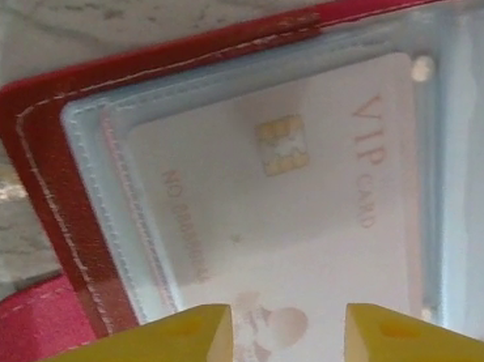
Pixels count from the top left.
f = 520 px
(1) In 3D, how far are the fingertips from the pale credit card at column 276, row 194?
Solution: approximately 2.6 centimetres
